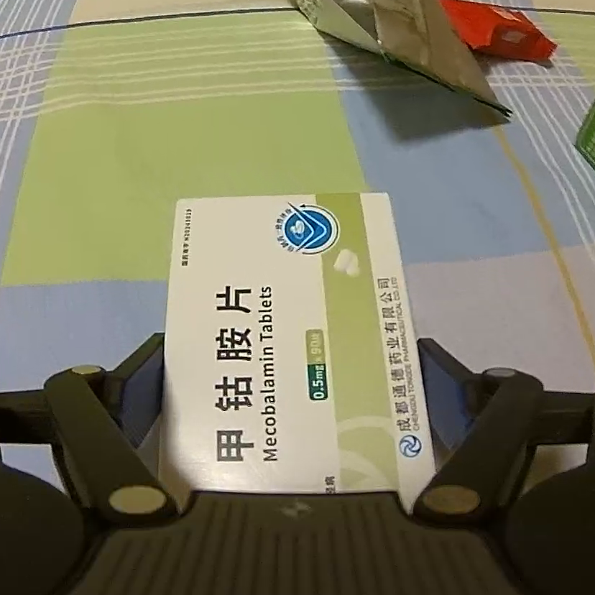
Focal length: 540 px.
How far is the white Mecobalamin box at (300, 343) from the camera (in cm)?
14.7
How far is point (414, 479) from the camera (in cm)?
11.8
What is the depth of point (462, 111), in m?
0.243
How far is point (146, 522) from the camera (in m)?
0.057
